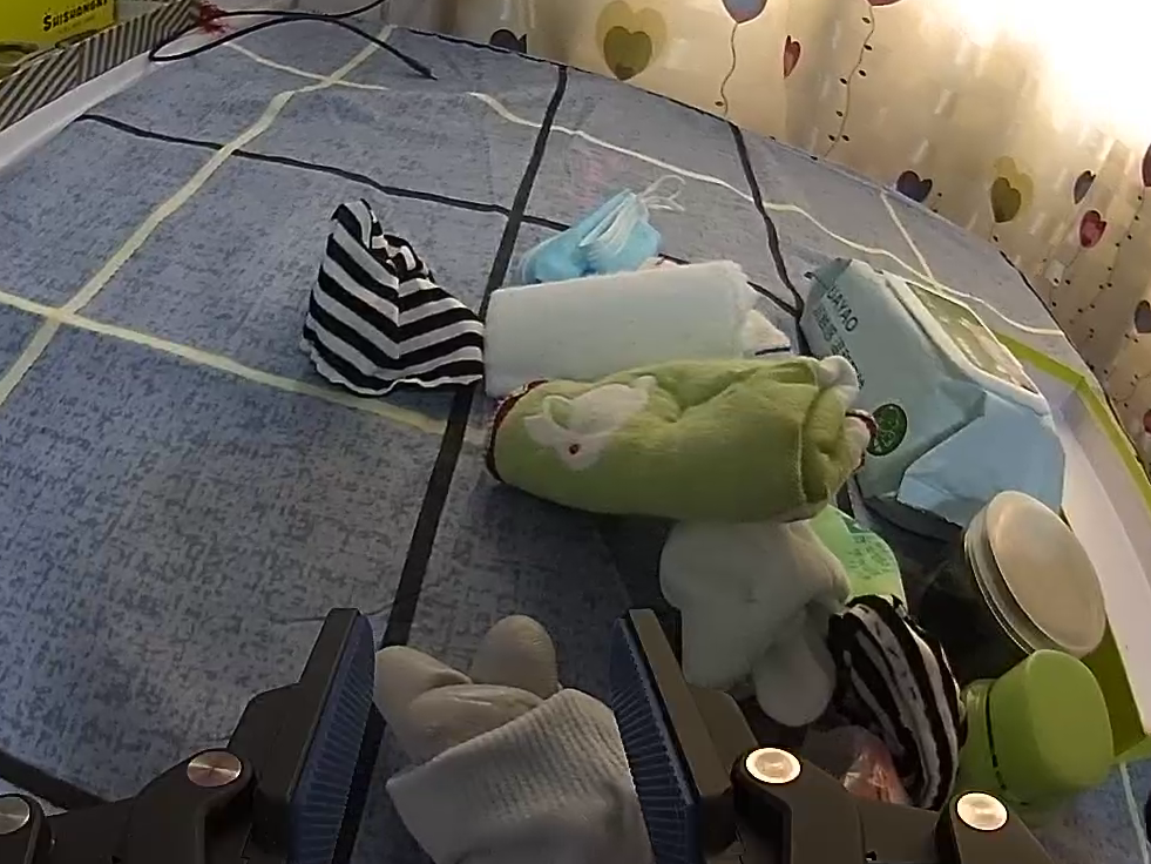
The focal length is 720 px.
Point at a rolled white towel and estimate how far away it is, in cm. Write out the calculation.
Location: (618, 328)
Edges: (485, 345), (757, 300)
Size in the image = sqrt((757 - 485)**2 + (345 - 300)**2) = 276 px
Real size ~ 10.3 cm
Depth = focal length * real size / size in the image = 720 * 10.3 / 276 = 26.9 cm
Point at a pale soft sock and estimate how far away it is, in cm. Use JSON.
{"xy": [746, 611], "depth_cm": 18.2}
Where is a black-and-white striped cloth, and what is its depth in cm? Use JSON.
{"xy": [391, 315], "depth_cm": 24.8}
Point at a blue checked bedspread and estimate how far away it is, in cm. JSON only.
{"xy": [79, 480], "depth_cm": 20.4}
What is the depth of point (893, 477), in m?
0.261
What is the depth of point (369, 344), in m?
0.249
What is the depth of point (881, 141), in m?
0.634
